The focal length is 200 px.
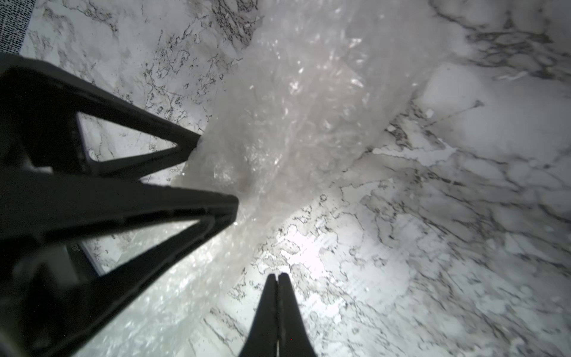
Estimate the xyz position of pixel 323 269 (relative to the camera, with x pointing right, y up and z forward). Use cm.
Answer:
(3.6, -7.2, 16.0)

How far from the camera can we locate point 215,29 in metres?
0.19

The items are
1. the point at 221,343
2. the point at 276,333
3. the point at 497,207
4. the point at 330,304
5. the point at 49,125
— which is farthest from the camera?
the point at 221,343

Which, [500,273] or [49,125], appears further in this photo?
[500,273]

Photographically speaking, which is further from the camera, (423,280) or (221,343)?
(221,343)

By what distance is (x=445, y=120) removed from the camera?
13.2cm

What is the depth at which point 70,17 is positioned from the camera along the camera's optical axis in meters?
0.27

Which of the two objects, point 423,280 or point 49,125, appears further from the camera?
point 423,280

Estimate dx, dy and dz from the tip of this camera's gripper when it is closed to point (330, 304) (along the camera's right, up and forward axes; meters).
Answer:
(0.041, -0.046, 0.063)

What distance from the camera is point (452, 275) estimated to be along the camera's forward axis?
13.2 cm

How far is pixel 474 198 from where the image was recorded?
0.13 meters

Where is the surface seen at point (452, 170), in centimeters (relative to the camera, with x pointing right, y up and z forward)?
(11.5, 0.2, 13.1)

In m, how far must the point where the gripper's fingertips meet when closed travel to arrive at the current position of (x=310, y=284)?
0.08

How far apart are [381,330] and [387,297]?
23 mm

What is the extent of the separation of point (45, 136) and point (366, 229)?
18.6cm

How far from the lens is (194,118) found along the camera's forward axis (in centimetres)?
20.1

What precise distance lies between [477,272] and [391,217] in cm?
5.7

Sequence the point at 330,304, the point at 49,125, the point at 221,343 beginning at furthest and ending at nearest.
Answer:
the point at 221,343, the point at 330,304, the point at 49,125

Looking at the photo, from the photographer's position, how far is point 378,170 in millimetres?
146

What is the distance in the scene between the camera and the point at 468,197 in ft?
0.42

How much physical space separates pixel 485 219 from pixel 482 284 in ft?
0.13

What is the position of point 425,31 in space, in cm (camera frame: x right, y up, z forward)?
(10.0, 9.0, 13.5)

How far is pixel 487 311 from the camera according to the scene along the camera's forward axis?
0.414 ft

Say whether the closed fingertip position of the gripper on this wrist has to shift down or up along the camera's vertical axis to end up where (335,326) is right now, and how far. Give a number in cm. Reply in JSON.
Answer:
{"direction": "down", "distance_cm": 6.2}

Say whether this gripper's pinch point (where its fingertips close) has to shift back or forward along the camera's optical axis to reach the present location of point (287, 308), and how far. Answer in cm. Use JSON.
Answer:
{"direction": "back", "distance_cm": 2.4}

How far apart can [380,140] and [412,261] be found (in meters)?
0.08

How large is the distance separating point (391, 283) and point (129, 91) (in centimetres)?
31.5
